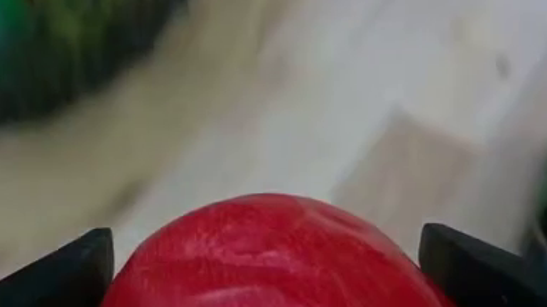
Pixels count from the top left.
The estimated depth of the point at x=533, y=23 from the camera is 26.3 centimeters.
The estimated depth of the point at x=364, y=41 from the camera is 27.2 centimeters.
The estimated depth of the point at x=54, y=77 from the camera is 23.7 centimeters.
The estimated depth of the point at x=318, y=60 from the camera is 27.0 centimeters.
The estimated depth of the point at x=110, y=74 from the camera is 26.7 centimeters.
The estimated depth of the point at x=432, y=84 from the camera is 25.4 centimeters.
